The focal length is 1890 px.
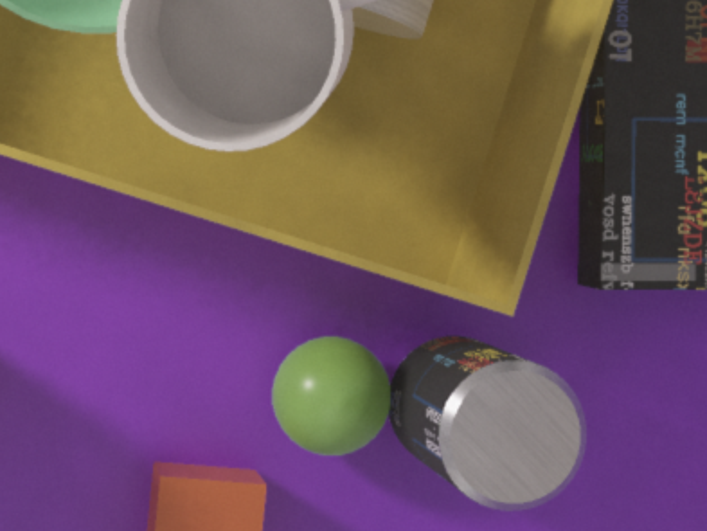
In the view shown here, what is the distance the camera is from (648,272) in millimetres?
922

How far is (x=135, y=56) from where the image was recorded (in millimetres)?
757

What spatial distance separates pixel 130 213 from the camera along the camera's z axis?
914 mm

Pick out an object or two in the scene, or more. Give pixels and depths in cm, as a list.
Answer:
- ball (331, 396): 88.0 cm
- can (488, 422): 82.6 cm

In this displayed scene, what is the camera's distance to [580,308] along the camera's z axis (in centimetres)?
95.8

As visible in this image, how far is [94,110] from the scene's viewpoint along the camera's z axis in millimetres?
905
